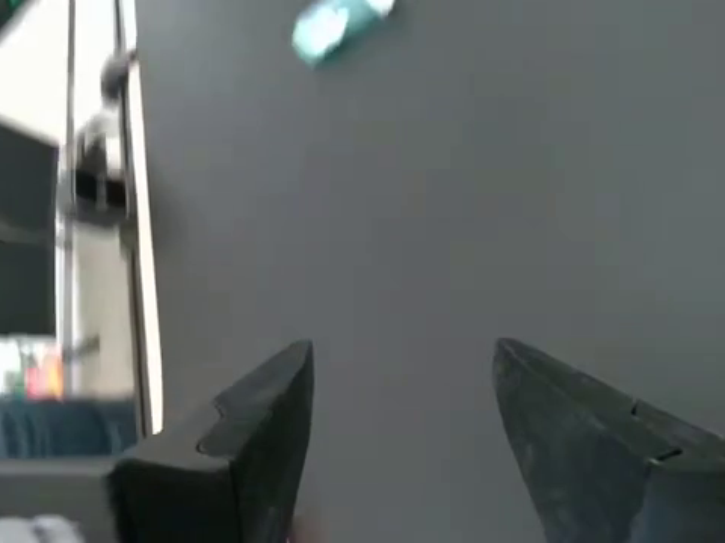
(1) Farther one, the spot at pixel (x=606, y=338) or the spot at pixel (x=183, y=83)?
[a] the spot at pixel (x=183, y=83)
[b] the spot at pixel (x=606, y=338)
Solution: a
(2) Please determine how far apart the spot at pixel (x=606, y=338) and the spot at pixel (x=487, y=279) are.
[a] 5.6 centimeters
[b] 11.8 centimeters
Solution: a
(3) Distance of the spot at pixel (x=301, y=288) from the lens?
[a] 28.6 centimeters
[b] 114.7 centimeters
[c] 14.3 centimeters
[d] 57.3 centimeters
Solution: a
(4) Depth estimate for the spot at pixel (x=228, y=219), please.
[a] 33.4 centimeters
[b] 16.4 centimeters
Solution: a
